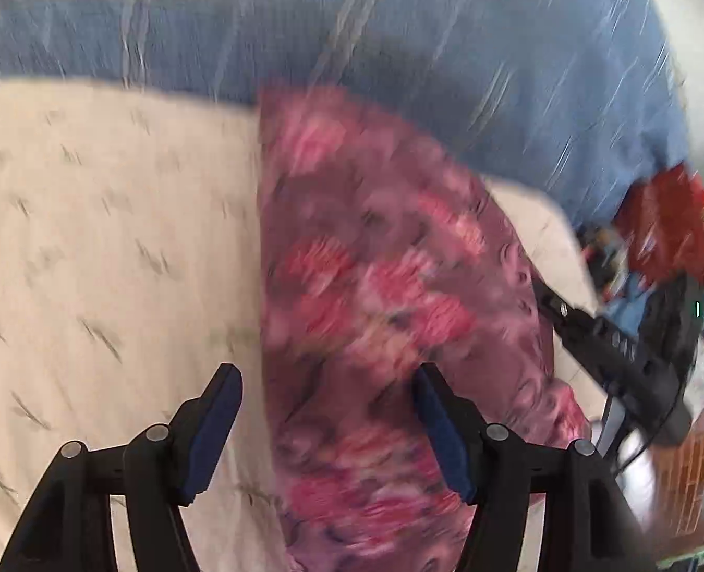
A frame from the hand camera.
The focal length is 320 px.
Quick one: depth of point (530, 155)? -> 34.8 cm
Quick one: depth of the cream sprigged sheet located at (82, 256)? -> 12.2 cm
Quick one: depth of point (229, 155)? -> 19.7 cm
